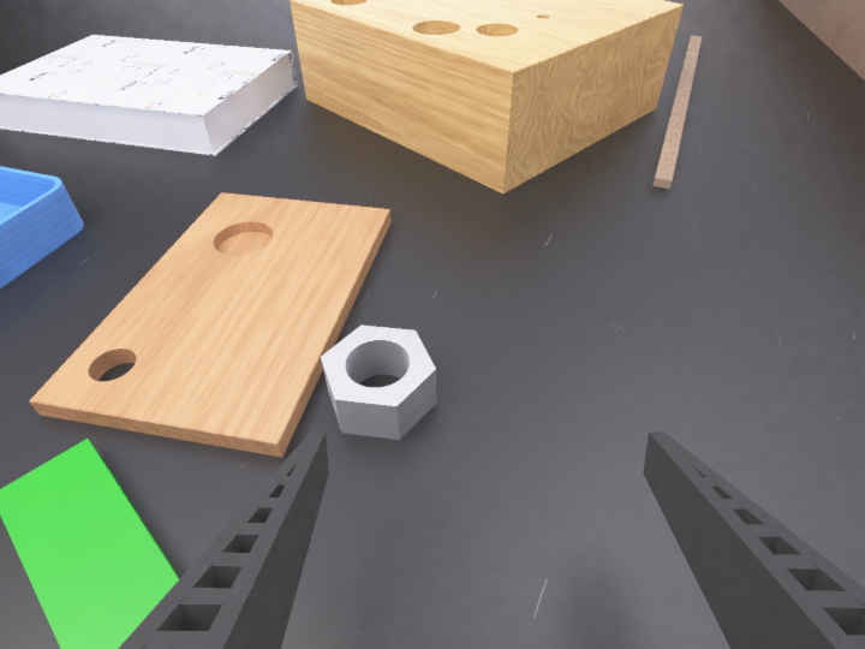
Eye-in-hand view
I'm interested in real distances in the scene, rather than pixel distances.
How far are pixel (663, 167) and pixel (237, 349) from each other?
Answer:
roughly 275 mm
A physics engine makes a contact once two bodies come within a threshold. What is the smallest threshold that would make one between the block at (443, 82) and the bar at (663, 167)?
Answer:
roughly 11 mm
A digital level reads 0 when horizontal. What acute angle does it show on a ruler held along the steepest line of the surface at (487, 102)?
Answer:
roughly 90 degrees
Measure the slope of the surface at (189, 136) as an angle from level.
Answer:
roughly 90 degrees
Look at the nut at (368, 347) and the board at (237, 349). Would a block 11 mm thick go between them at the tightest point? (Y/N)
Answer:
N
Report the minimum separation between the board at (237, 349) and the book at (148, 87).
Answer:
roughly 68 mm
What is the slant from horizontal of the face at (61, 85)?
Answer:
roughly 0 degrees
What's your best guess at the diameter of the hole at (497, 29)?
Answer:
roughly 26 mm
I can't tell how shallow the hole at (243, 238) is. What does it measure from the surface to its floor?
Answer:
roughly 6 mm
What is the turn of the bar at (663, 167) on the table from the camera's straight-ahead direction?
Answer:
roughly 23 degrees
